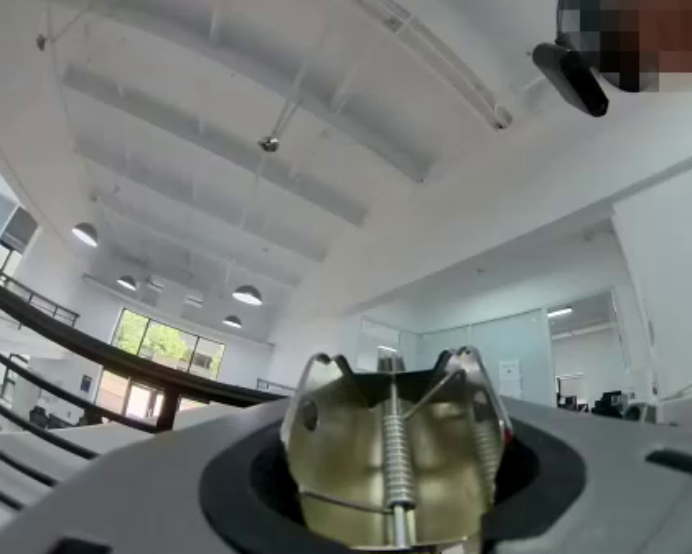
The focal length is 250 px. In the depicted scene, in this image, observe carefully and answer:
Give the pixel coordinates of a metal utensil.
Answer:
(363, 455)

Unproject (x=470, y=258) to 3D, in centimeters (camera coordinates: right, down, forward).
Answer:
(109.2, -16.9, 200.8)

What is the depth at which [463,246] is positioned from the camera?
209.8cm

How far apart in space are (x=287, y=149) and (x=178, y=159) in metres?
1.911

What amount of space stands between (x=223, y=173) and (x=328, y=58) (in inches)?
97.74

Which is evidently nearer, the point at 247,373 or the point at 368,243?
the point at 368,243

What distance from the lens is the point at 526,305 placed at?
10.247 ft

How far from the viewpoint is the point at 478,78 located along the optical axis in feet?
5.463

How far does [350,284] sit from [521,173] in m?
2.837

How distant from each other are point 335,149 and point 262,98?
1.076 meters

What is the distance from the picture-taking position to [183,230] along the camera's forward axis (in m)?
5.116

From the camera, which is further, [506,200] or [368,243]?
[368,243]

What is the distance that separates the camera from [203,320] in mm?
6633

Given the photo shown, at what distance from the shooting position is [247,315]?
7.144 metres

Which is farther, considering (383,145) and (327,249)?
(327,249)

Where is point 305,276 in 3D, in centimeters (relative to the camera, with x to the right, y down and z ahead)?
(-97.2, -1.9, 602.8)

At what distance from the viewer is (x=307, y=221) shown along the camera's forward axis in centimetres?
452.5

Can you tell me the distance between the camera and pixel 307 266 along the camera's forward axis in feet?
18.739
